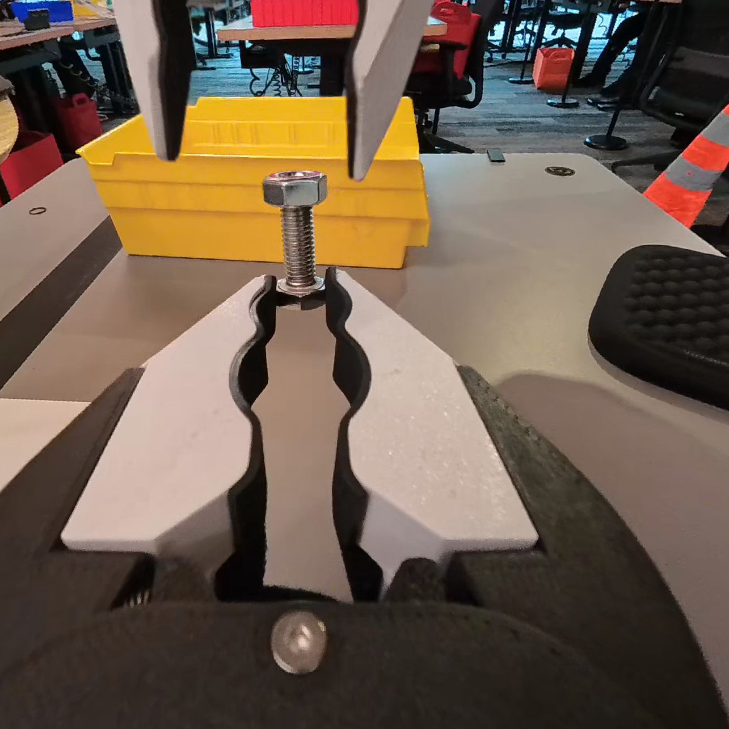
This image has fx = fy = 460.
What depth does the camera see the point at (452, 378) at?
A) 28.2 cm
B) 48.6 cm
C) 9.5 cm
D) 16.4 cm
C
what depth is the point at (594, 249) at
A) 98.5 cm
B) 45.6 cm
B
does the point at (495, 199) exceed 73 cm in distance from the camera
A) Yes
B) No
B
